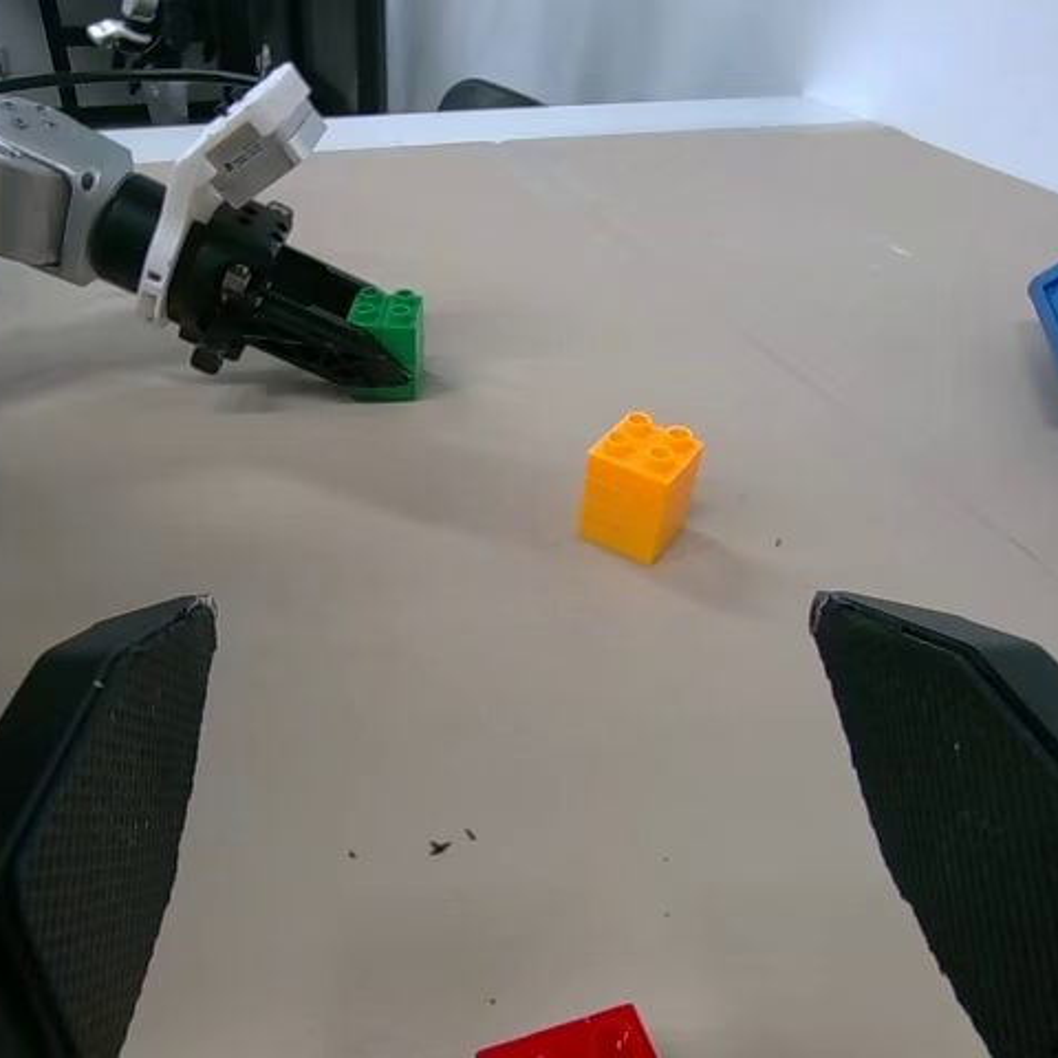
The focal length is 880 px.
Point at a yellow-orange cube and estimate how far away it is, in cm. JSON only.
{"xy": [644, 483], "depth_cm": 30.0}
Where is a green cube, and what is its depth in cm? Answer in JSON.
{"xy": [386, 325], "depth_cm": 38.7}
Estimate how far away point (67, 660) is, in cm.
7.7
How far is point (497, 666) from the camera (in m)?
0.276
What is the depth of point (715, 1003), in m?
0.196
